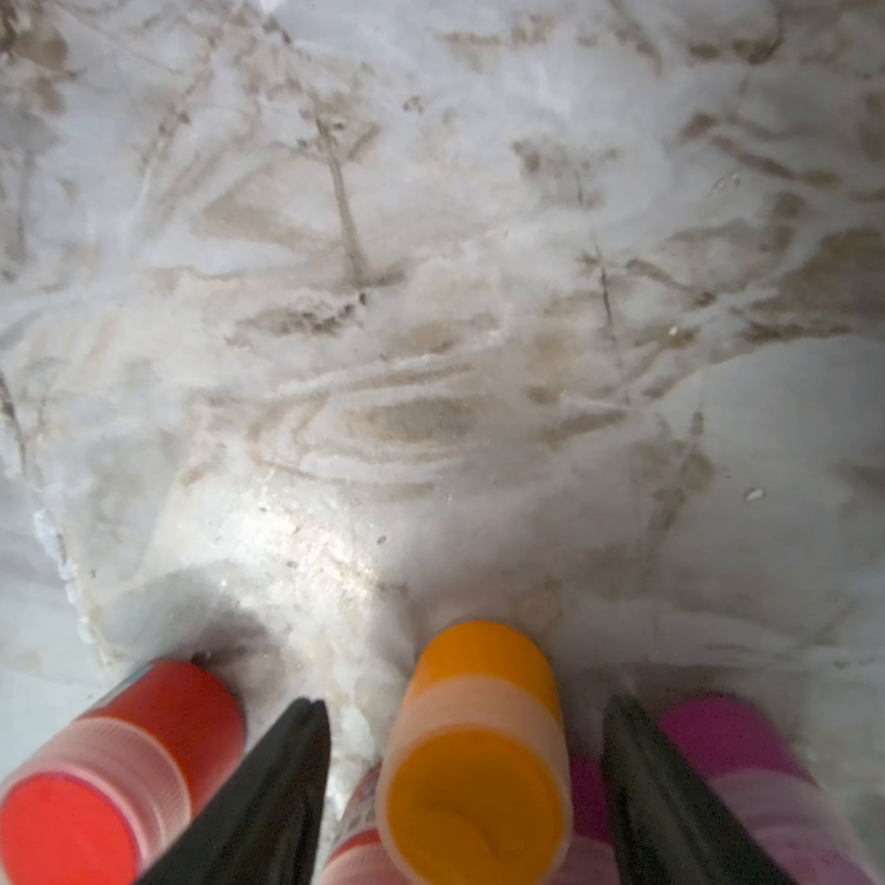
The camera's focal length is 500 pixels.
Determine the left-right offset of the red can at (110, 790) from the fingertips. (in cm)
6.7 left
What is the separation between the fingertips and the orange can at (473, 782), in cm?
1.4
